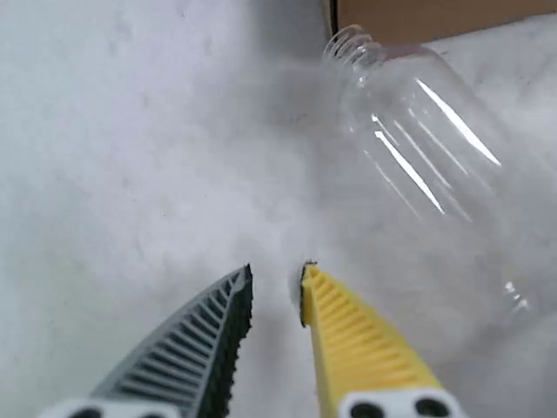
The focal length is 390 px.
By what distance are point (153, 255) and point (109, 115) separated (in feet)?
0.241

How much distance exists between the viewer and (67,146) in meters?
0.188

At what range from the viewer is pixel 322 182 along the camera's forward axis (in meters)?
0.159

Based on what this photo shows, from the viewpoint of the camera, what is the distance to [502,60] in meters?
0.157

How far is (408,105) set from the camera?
0.160 metres

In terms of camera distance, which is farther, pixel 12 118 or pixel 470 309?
pixel 12 118

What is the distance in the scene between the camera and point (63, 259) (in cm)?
17.3

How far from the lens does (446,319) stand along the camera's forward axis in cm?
13.9

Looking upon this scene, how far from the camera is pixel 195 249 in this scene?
16.2cm

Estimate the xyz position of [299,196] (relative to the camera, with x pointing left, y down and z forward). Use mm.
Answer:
(-8, -6, 160)

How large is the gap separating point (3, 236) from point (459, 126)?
20.5 centimetres

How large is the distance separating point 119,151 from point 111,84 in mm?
36

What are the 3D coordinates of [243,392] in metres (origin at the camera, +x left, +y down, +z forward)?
(0.014, 0.067, 0.146)

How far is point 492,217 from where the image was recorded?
0.144 m

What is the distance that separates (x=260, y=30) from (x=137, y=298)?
0.131m
